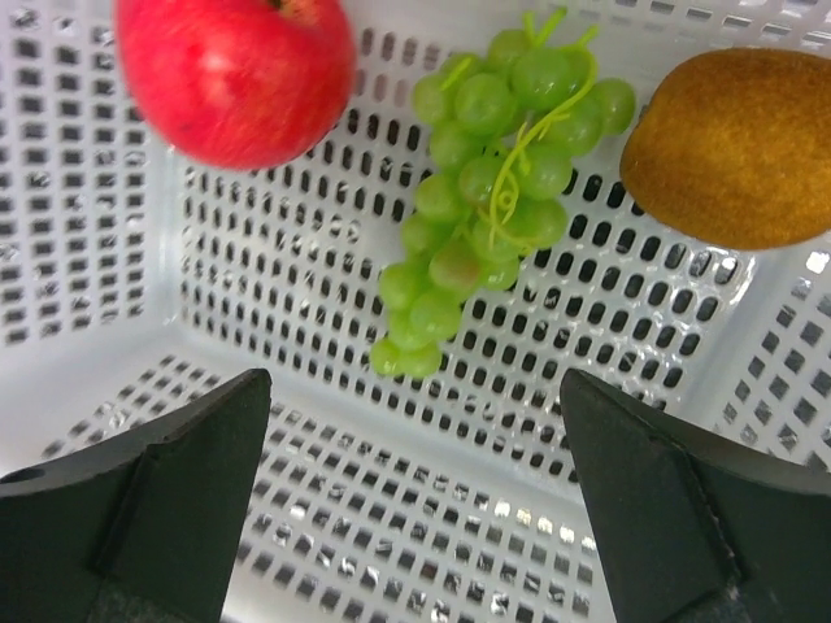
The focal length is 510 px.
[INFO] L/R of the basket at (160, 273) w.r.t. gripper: left
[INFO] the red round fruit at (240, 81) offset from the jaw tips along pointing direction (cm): 7
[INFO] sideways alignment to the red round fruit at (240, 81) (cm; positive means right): -5
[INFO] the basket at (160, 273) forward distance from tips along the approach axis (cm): 11
